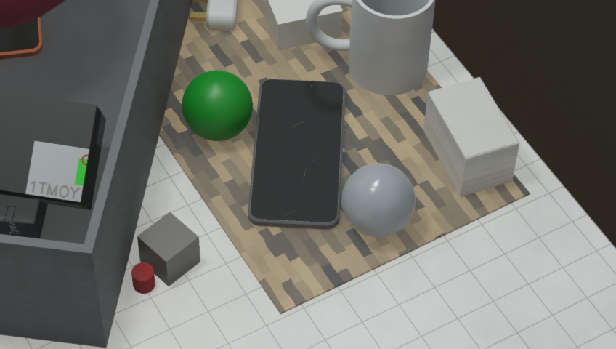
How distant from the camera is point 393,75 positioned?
1302 mm

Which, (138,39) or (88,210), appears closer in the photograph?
(88,210)

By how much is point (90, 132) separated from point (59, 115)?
0.03m

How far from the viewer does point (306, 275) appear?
3.969 feet

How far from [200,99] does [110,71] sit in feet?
0.38

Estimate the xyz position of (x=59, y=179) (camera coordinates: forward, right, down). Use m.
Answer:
(1.172, -0.182, 0.004)

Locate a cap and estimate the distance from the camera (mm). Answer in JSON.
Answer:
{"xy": [143, 278], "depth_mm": 1187}

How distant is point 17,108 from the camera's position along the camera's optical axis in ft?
3.86

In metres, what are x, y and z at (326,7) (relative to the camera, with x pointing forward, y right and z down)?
(1.338, 0.016, -0.140)

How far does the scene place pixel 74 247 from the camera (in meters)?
1.07

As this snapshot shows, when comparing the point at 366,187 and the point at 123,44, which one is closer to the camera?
the point at 366,187

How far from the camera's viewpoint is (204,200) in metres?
1.25

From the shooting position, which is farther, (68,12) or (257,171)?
(68,12)

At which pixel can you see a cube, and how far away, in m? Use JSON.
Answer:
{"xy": [169, 249], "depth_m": 1.185}

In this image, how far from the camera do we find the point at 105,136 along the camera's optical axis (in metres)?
1.29

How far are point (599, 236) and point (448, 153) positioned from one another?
134 millimetres

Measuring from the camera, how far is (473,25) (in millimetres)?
2009

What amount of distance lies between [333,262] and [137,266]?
0.15m

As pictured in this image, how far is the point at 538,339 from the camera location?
1.18m
